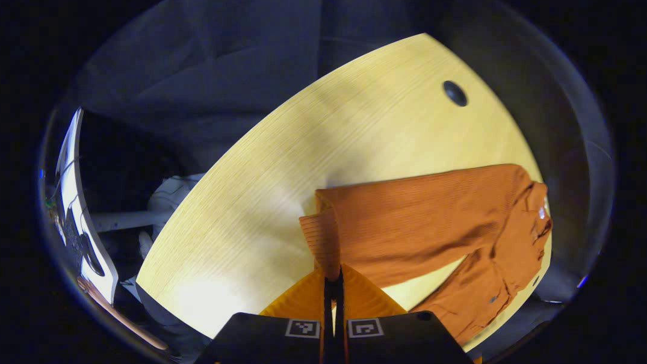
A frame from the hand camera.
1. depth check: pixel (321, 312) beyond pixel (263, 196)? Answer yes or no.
No.
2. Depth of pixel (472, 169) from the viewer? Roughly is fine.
20 centimeters.
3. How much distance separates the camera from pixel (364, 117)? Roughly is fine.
19 centimeters.
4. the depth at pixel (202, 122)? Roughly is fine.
56 centimeters.
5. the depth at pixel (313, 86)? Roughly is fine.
19 centimeters.
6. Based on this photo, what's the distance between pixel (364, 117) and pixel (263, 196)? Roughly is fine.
14 centimeters.
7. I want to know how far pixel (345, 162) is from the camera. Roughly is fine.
19 centimeters.
